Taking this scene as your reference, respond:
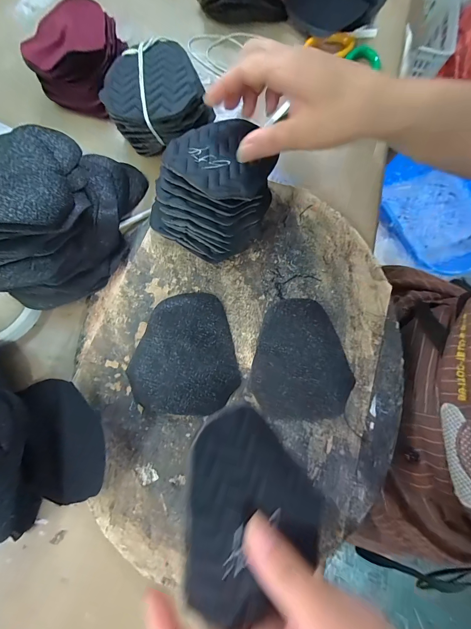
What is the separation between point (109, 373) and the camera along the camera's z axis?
25.0cm

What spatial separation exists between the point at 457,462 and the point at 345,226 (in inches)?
9.40

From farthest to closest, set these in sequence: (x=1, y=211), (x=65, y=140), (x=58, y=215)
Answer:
(x=65, y=140)
(x=58, y=215)
(x=1, y=211)

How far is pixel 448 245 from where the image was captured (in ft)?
3.65

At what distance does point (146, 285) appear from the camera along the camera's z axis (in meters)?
0.27

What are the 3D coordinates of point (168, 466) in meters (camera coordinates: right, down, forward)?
(-0.054, 0.123, 0.236)

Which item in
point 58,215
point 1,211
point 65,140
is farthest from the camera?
point 65,140

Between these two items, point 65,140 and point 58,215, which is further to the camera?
point 65,140

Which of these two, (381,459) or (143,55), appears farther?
(143,55)

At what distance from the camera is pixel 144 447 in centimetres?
23.8

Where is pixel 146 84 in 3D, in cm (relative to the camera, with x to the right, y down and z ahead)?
(-8.5, -21.8, 26.8)

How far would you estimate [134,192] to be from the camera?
305 mm

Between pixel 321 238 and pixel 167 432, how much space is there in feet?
0.76

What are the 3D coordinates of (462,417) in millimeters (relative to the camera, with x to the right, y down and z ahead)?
(199, 90, 255)

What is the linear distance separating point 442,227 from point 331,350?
1.17m

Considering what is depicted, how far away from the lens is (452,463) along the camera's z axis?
259mm

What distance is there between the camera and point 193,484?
152mm

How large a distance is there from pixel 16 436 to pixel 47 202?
176 mm

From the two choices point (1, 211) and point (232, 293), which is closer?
point (1, 211)

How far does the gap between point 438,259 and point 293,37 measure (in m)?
0.96

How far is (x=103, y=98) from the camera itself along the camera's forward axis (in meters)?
0.27

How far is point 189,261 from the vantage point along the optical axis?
0.917 feet

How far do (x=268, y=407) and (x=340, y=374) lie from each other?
0.235 ft
